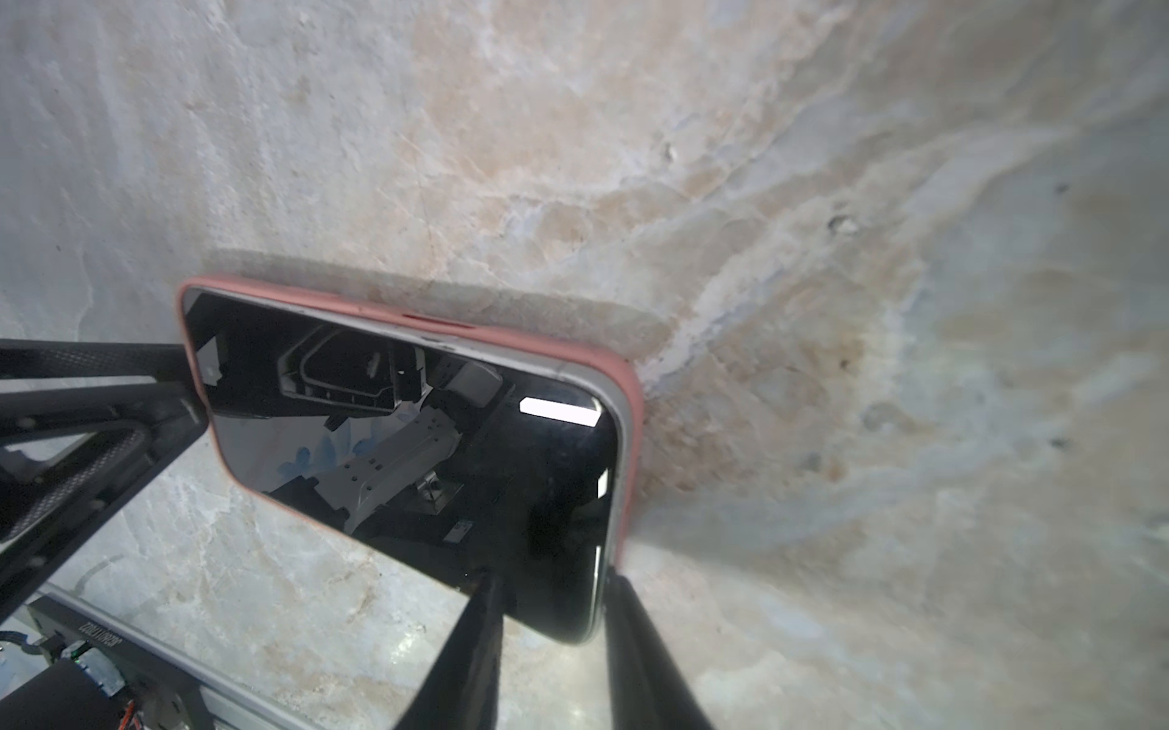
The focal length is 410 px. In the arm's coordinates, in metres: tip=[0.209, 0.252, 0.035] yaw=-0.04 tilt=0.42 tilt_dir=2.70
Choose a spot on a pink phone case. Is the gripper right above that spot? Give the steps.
Pink phone case: at (598, 358)
Spot straight below the gripper: (560, 575)
Offset right in the picture: about 0.005 m
Offset up in the picture: about 0.050 m
Picture right, in the arm's axes = (cos(yaw), sin(yaw)) = (cos(-0.04), sin(-0.04)) = (0.999, -0.040)
Picture up, in the arm's axes = (-sin(yaw), cos(yaw)) = (0.040, 0.999)
Move = offset right * picture right + offset up * picture up = 0.005 * (0.999, -0.040) + 0.050 * (0.040, 0.999) = (0.007, 0.050) m
Goal = tip + move = (0.209, 0.252) + (0.007, 0.050) = (0.216, 0.302) m
Distance to move = sqrt(0.007^2 + 0.050^2) = 0.050 m
Lined up (within 0.02 m)? 0.050 >= 0.02, so no
